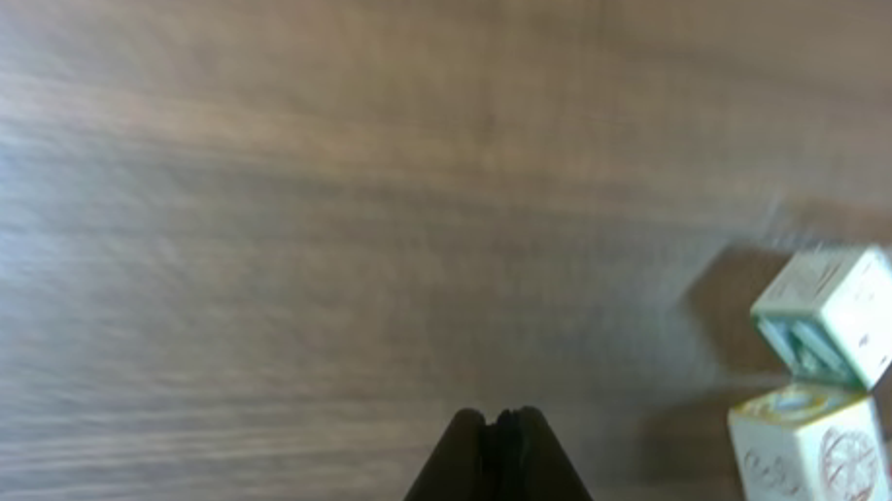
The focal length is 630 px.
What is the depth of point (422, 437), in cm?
16.4
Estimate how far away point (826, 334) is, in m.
0.18
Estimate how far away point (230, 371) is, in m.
0.15
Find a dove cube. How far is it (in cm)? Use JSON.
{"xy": [805, 435], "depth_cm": 17.0}
